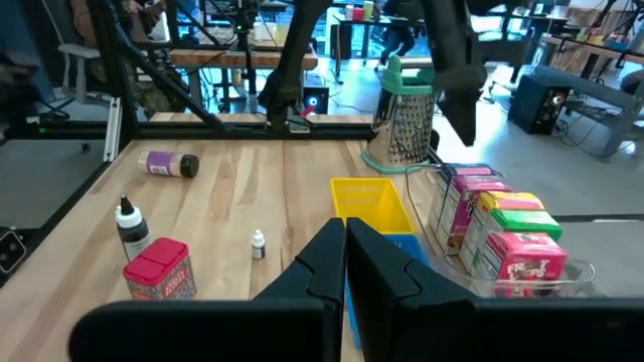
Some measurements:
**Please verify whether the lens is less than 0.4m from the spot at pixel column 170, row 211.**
nope

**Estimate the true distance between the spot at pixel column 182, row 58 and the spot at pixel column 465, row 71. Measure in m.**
1.60m

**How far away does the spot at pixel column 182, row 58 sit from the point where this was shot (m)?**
1.63m

